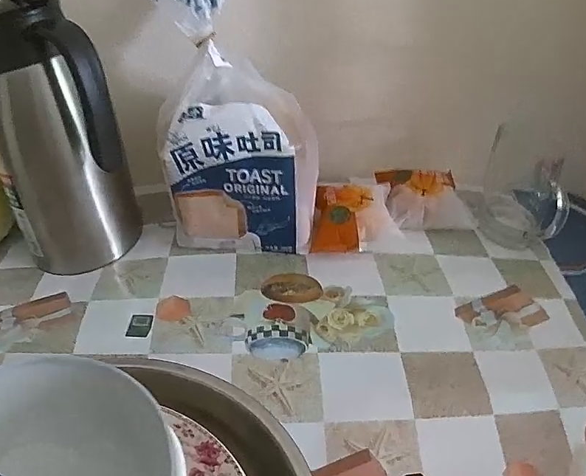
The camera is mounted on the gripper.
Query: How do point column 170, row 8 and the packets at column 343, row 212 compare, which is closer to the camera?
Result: point column 170, row 8
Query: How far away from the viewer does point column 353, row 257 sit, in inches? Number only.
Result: 17.1
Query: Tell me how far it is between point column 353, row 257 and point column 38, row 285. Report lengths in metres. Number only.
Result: 0.310
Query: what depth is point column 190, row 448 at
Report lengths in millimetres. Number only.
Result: 224
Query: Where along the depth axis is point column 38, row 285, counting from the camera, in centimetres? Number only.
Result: 39.6
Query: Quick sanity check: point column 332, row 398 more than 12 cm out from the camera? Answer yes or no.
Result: yes
